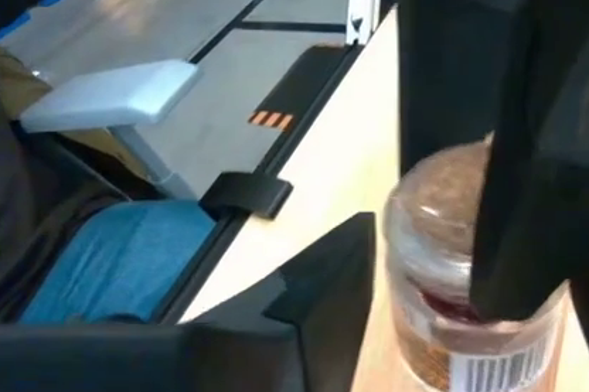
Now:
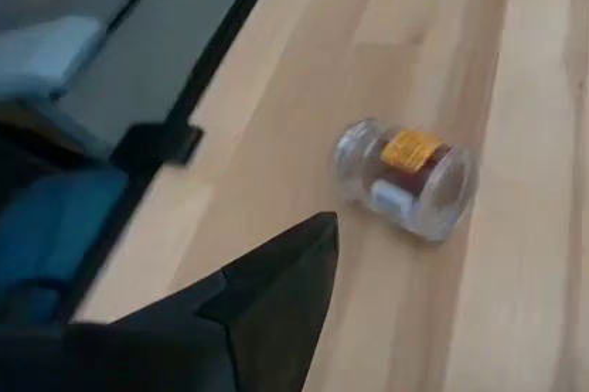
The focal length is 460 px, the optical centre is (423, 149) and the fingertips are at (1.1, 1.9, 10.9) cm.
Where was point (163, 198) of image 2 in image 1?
[249, 245]
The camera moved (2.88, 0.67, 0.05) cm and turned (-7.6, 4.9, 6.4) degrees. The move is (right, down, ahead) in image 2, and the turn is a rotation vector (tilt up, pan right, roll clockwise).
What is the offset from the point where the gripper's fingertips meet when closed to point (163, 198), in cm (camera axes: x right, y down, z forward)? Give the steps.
Same point in image 1: (249, 245)
Lens distortion: small
Corrected for the turn = (249, 245) rotated by (7.6, -4.9, -6.4) degrees = (216, 206)
Parallax in x = 216 - 163 = 53 px
Pixels from centre = 216 - 423 = -207 px
Depth = (focal length · move right - pixels from centre · move ahead) / parallax = (460 · 2.88 - (-207) · 0.05) / 53 = (1324.8 - (-10.35)) / 53 = 1335.15 / 53 = 25.2 cm
Right of the camera = (x - centre x) · depth / focal length = (163 - 423) · 25.2 / 460 = -14.2 cm
Down from the camera = (y - centre y) · depth / focal length = (198 - 149) · 25.2 / 460 = 2.7 cm
From the fingertips = (right, down, depth) - fingertips = (-14.2, 2.7, 25.2) - (1.1, 1.9, 10.9) = (-15.3, 0.8, 14.3) cm
Is that point where the fingertips would close? no
